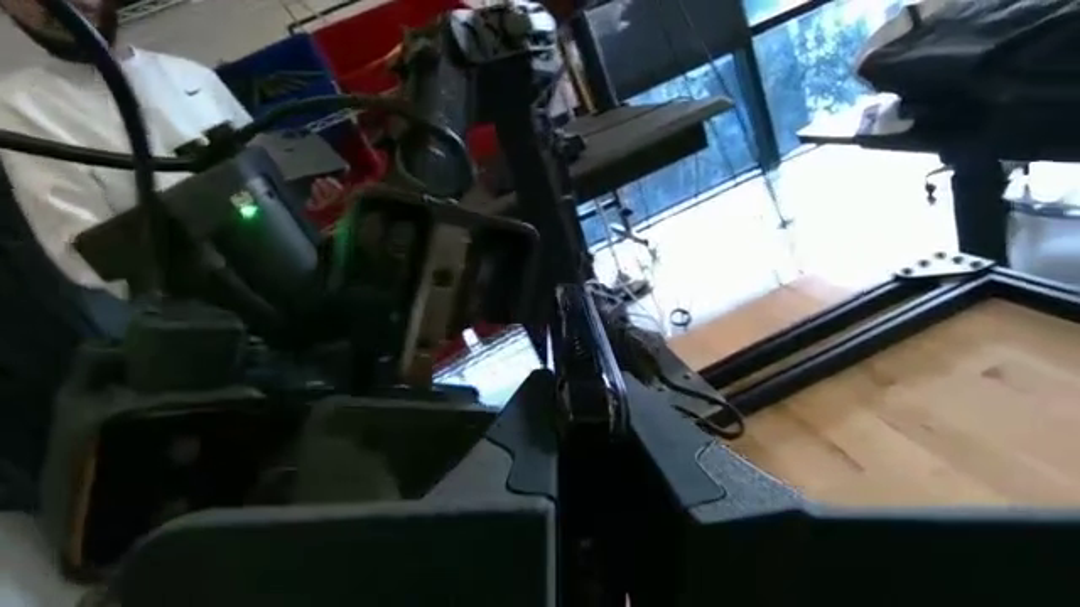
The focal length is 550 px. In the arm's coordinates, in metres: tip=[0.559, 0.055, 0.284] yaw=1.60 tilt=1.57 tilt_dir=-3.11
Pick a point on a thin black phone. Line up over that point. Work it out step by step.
Thin black phone: at (581, 338)
Going straight down, the gripper lands at: (595, 397)
Gap right in the picture: about 0.004 m
Gap up in the picture: about -0.015 m (as if seen from straight overhead; perspective puts the point's pixel above the landing spot)
Picture right, in the arm's axes = (cos(yaw), sin(yaw)) = (cos(1.60), sin(1.60)) = (-0.029, 1.000)
Picture up, in the arm's axes = (-sin(yaw), cos(yaw)) = (-1.000, -0.029)
Move = gap right * picture right + gap up * picture up = 0.004 * (-0.029, 1.000) + (-0.015) * (-1.000, -0.029) = (0.015, 0.004) m
Goal = tip + move = (0.559, 0.055) + (0.015, 0.004) = (0.574, 0.059) m
Length of the move = sqrt(0.015^2 + 0.004^2) = 0.016 m
Lined up already (within 0.02 m)? 0.016 < 0.02, so yes
